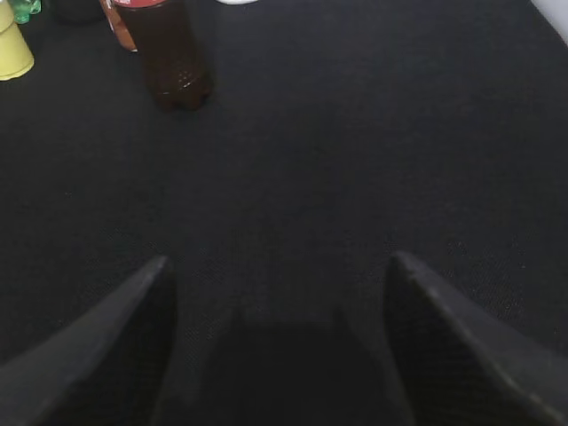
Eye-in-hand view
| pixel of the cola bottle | [173, 53] |
